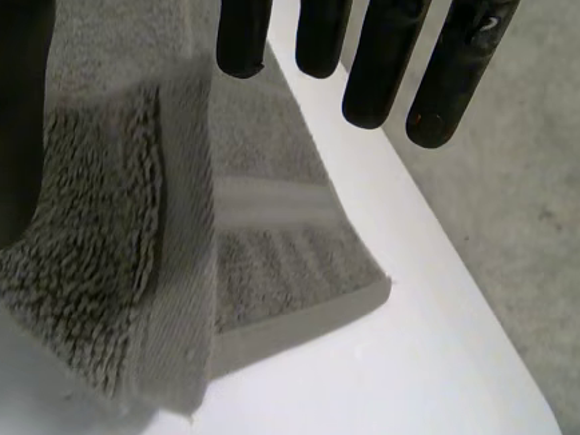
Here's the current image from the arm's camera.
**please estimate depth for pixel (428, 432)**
about 38.4 cm

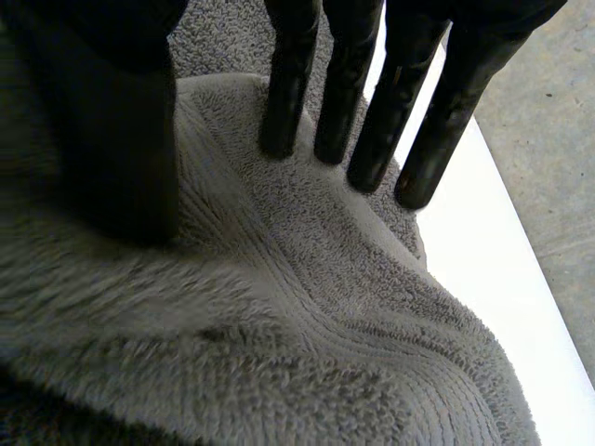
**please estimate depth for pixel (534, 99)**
about 53.1 cm

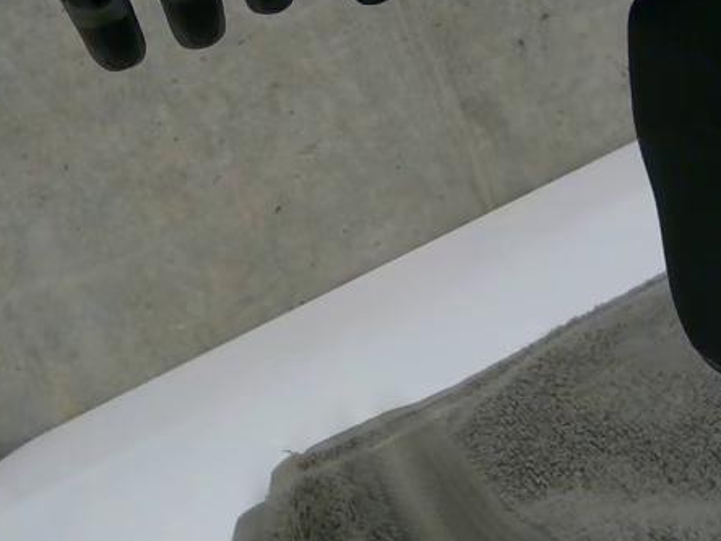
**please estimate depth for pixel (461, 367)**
about 38.0 cm

